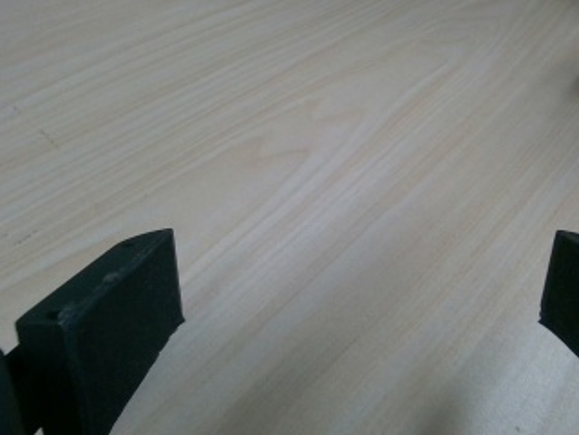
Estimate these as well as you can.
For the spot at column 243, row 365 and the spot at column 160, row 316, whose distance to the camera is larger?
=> the spot at column 243, row 365
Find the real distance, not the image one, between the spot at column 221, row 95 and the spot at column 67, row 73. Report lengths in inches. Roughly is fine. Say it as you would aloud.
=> three inches
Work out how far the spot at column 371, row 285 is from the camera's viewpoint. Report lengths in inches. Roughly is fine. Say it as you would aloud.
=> six inches
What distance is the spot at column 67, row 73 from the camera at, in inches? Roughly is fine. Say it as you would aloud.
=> nine inches
